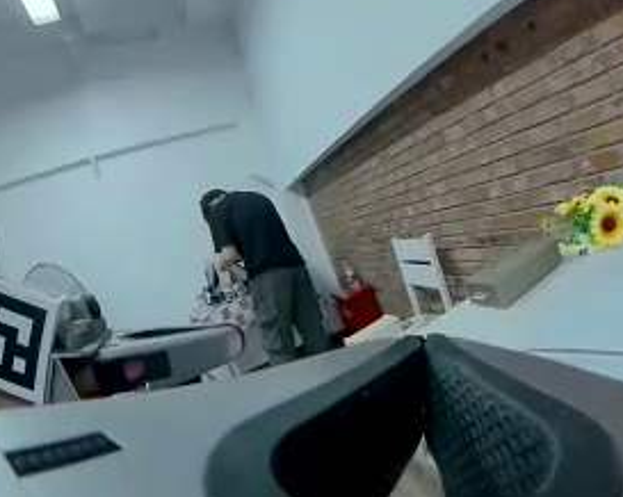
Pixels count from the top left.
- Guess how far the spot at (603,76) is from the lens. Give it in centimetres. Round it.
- Its depth is about 52 centimetres.
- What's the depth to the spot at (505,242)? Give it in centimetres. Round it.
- It's about 105 centimetres away.
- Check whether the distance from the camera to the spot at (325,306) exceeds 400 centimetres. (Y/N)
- N.
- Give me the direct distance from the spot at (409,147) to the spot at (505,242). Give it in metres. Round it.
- Roughly 0.58 metres.
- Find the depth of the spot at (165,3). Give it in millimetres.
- Close to 2500 millimetres.
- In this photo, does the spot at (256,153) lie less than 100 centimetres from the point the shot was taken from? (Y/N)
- N.
